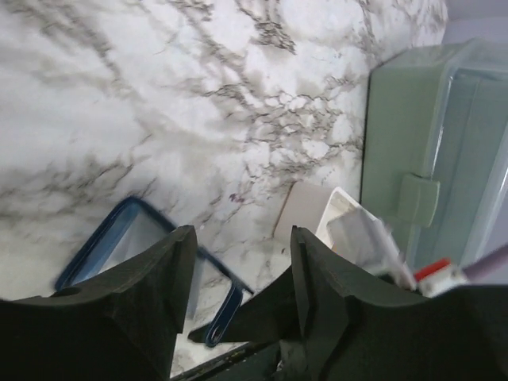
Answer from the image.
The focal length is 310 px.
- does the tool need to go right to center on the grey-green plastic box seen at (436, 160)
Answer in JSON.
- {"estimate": true}
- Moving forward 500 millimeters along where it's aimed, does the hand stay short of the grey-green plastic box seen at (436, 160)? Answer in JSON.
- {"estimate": false}
